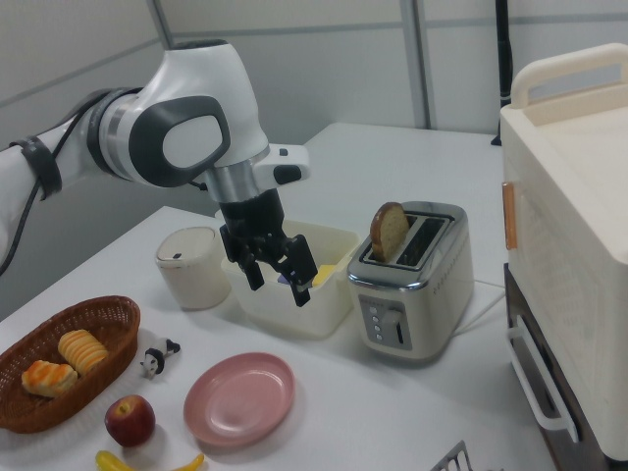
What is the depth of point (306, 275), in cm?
74.7
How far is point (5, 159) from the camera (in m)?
0.60
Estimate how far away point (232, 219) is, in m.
0.73
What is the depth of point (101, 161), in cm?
65.4
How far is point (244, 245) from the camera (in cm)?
77.7
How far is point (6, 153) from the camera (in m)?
0.61
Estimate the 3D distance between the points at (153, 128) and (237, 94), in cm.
11.0
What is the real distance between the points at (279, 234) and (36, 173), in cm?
28.3
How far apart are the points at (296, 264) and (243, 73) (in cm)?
23.4
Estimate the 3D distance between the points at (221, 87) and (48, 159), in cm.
19.9
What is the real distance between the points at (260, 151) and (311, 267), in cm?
16.0
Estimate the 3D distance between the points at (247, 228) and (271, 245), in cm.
4.2
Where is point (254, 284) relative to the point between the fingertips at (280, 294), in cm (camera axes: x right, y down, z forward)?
-3.7, -1.3, 2.1
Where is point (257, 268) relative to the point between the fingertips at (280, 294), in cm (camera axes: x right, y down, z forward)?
-3.3, -3.5, 2.0
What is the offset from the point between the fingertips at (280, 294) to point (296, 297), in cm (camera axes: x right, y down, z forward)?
2.4, -0.1, -4.6
